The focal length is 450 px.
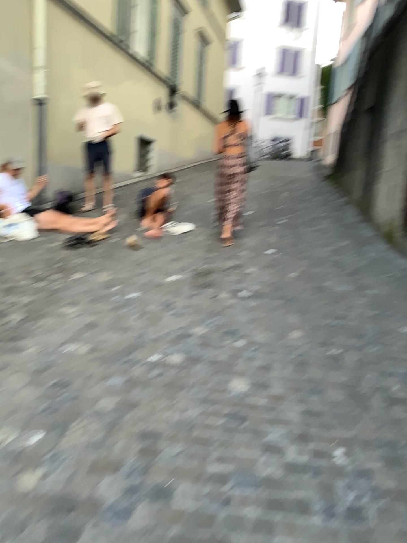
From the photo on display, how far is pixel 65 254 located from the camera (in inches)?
168

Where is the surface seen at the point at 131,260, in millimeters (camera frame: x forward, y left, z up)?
(4277, 677, 44)

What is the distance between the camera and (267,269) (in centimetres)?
460

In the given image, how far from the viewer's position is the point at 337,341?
3.04m

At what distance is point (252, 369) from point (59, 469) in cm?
122

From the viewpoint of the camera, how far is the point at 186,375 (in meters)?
2.42

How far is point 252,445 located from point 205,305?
1596 mm

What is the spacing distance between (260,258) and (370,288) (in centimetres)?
129

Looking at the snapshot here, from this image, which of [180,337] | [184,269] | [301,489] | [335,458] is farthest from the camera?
[184,269]

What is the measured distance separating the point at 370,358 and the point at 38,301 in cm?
228

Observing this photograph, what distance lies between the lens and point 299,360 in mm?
2750

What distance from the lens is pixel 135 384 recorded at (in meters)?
2.31

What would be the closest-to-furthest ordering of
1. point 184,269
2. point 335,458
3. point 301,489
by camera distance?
point 301,489 < point 335,458 < point 184,269

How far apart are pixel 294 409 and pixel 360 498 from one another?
598mm

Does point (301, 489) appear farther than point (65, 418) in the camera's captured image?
No

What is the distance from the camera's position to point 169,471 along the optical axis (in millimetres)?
1745

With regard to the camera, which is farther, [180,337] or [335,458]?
[180,337]

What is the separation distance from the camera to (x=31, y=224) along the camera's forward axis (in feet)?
16.1

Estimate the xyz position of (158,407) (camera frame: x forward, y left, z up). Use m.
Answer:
(2.13, 0.21, -0.67)

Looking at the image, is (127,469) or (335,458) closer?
(127,469)

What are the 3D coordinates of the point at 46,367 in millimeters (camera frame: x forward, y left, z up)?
(2387, 827, -537)

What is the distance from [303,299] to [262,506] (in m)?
2.37

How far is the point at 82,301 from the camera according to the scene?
3.29 m
